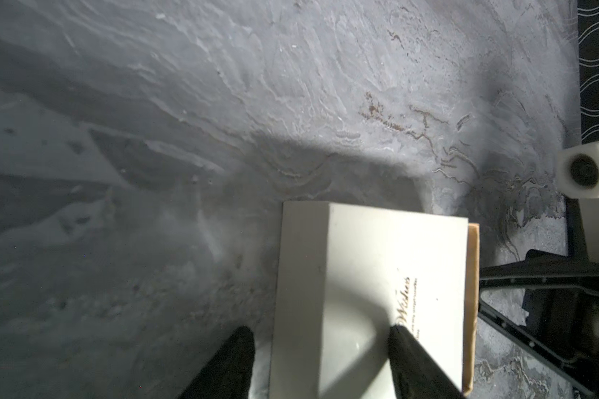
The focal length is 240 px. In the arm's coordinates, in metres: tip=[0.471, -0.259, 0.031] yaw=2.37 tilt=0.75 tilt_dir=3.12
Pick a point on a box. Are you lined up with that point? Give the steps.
Box: at (375, 268)
Where the gripper would land if it went straight down: (321, 341)
Gap right in the picture ≈ 0.013 m
Gap up in the picture ≈ 0.028 m
Picture right, in the arm's axes = (cos(yaw), sin(yaw)) = (cos(2.37), sin(2.37)) = (-0.717, 0.697)
Picture up, in the arm's axes = (-sin(yaw), cos(yaw)) = (-0.697, -0.717)
Move = gap right · picture right + gap up · picture up = 0.013 · (-0.717, 0.697) + 0.028 · (-0.697, -0.717) = (-0.029, -0.011) m
New position = tip + move = (0.471, -0.259) + (-0.029, -0.011) = (0.442, -0.270) m
Distance to move = √((-0.029)² + (-0.011)²) = 0.031 m
Lined up (within 0.02 m)? 0.031 ≥ 0.02, so no
